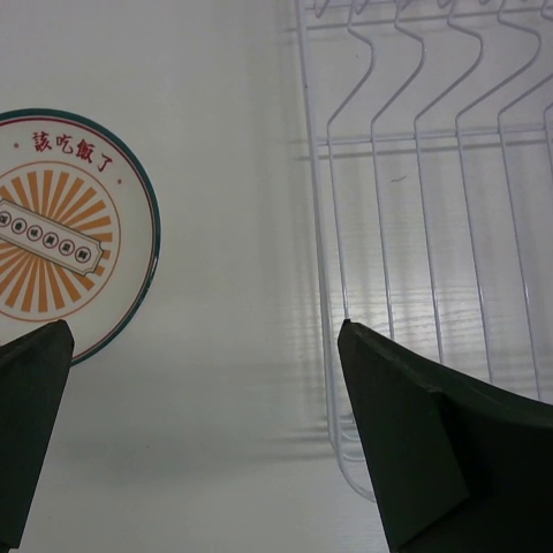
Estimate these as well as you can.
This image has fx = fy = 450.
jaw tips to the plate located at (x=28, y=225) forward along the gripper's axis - 17.2cm
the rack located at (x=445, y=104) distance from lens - 34.4cm
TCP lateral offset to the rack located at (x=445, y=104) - right 17.9cm
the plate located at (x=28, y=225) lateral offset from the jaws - left 14.1cm
